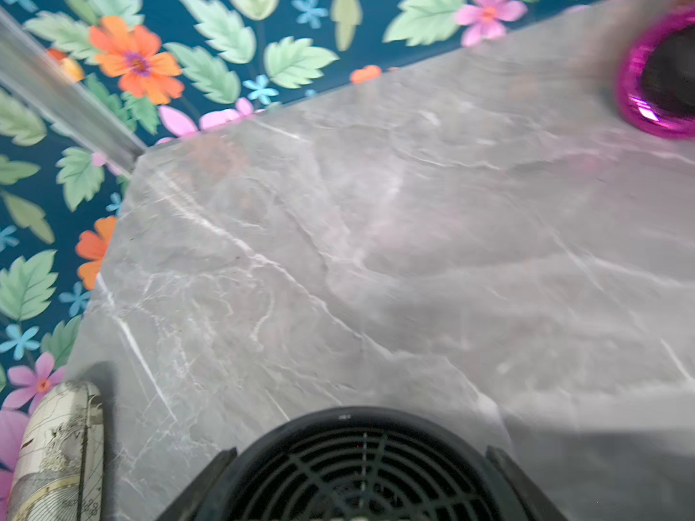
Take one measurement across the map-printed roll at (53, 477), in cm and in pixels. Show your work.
Physical size ~ 6.0 cm
Endpoints: (15, 471), (102, 485)
Size in pixels = sqrt((102 - 15)**2 + (485 - 471)**2) = 88 px
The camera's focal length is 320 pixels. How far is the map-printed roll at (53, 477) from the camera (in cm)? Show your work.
Distance = focal length * physical size / size in pixels = 320 * 6.0 / 88 = 21.8 cm
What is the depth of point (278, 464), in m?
0.076
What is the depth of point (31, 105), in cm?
35.8
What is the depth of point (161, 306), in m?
0.303
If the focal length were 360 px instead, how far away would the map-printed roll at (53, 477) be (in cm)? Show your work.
Distance = focal length * physical size / size in pixels = 360 * 6.0 / 88 = 24.5 cm
